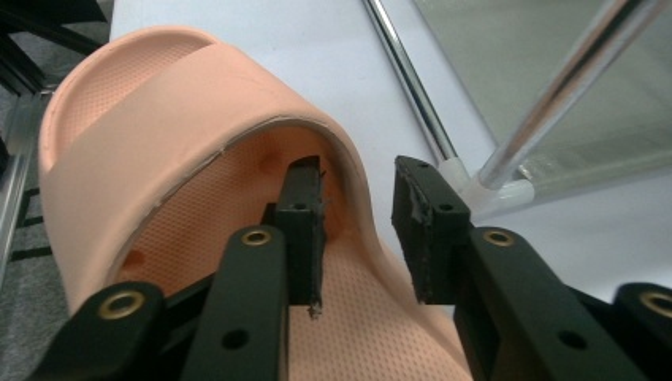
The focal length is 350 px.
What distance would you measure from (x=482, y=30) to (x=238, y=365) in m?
0.24

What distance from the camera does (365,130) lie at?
0.589 ft

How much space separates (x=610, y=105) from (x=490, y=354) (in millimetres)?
191

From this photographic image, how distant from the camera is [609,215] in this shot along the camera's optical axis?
0.521ft

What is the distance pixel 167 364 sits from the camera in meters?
0.06

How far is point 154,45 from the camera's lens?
0.15 meters

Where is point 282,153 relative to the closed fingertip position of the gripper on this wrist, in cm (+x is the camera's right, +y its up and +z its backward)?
(-2.6, 1.0, -3.0)

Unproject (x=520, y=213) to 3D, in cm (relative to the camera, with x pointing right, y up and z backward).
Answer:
(8.6, -1.1, -15.9)

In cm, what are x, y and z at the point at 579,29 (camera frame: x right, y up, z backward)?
(15.6, 10.4, -21.9)

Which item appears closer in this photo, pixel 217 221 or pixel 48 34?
pixel 217 221

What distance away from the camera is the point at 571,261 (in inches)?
5.84

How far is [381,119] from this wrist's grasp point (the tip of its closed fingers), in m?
0.08

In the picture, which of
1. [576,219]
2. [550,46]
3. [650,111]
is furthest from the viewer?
[550,46]

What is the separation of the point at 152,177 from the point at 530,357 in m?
0.09

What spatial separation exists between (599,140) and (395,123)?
0.10 m

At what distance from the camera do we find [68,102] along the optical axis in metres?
0.14

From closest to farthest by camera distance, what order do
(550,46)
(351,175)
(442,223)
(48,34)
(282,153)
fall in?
(442,223)
(351,175)
(282,153)
(550,46)
(48,34)

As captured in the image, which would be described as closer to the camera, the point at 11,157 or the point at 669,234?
the point at 669,234

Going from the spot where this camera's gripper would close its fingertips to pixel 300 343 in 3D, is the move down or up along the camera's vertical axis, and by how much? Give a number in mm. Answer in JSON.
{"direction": "down", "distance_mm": 50}

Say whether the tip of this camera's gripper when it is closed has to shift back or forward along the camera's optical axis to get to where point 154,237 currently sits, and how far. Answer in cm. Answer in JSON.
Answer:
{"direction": "forward", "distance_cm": 2.4}

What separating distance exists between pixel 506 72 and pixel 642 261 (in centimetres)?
11.7

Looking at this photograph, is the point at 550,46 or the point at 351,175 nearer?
the point at 351,175

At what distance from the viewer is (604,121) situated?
0.18 meters

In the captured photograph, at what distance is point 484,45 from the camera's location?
0.693ft

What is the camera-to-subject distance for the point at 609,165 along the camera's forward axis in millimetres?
164

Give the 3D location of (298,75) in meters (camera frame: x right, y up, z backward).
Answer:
(-0.022, 0.066, -0.198)

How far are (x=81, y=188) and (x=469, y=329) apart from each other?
0.350 feet
